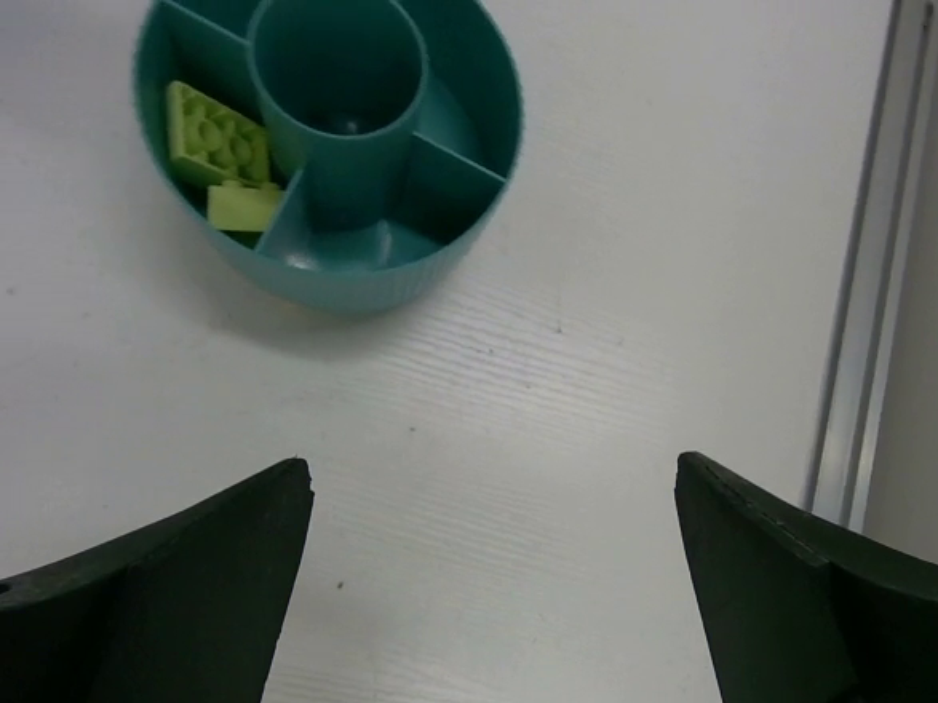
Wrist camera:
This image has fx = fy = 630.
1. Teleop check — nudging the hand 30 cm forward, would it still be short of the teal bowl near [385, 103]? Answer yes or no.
No
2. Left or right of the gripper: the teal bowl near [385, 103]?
left
